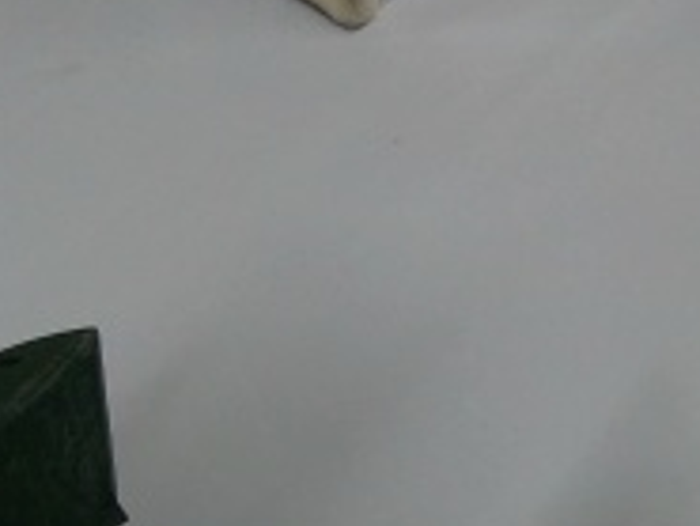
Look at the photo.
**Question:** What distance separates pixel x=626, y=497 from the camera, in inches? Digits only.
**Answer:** 6.0

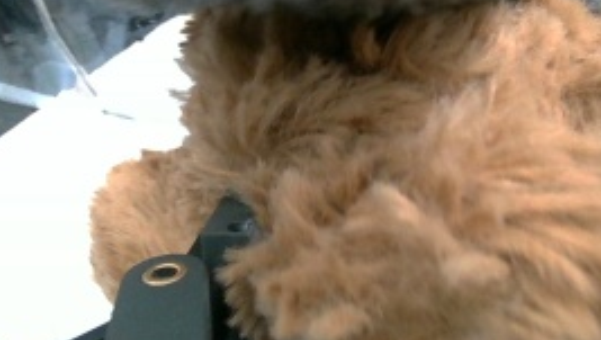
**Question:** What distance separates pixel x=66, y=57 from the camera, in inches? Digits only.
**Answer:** 17.6

